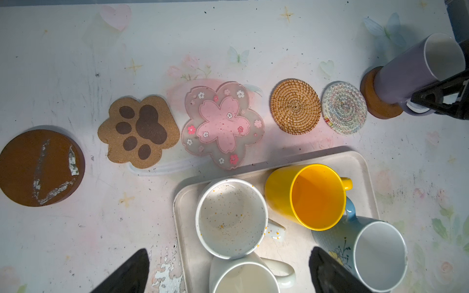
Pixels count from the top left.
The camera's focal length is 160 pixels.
**How far do the arm's fingertips sit from the lavender mug? Tell me briefly.**
Distance is 16.0 inches.

**How far must the fingertips go to be at the scratched brown disc @ (41, 158)? Tell me briefly.**
Something like 12.8 inches.

